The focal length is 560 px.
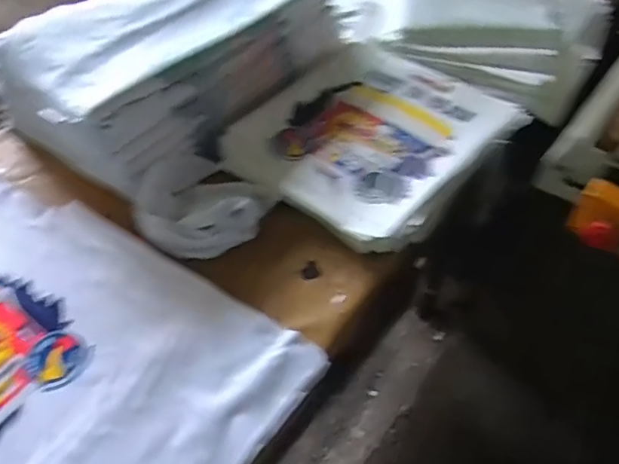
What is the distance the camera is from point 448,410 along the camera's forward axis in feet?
4.371

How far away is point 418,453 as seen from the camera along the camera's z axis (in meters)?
1.271

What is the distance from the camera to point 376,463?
4.149 feet

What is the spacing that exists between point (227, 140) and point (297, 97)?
0.512 ft

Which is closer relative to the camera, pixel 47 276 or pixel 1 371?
pixel 1 371

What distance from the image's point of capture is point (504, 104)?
0.954 meters

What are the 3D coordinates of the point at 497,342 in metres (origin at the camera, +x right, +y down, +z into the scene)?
(0.469, 0.276, 1.392)

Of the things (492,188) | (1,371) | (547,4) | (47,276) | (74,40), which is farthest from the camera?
(492,188)

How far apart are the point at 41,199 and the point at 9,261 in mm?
121

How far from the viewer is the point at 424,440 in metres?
1.293

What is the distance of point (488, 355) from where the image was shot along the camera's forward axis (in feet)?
4.559

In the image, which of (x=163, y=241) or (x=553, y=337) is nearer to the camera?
(x=163, y=241)

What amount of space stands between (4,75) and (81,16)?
0.165 m

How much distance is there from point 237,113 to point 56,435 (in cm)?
57.4

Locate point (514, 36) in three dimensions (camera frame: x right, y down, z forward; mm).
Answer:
(401, -383, 1099)

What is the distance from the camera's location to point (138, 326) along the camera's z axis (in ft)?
2.446

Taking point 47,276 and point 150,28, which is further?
point 150,28

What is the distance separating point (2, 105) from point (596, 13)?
3.883ft

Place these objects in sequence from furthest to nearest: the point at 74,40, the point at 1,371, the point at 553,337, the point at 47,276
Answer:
the point at 553,337 → the point at 74,40 → the point at 47,276 → the point at 1,371

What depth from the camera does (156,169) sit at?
34.95 inches

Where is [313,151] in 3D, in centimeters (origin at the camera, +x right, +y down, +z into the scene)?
(0.6, -13.0, 90.1)

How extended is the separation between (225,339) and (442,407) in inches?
31.68

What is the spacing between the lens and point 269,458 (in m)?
1.337
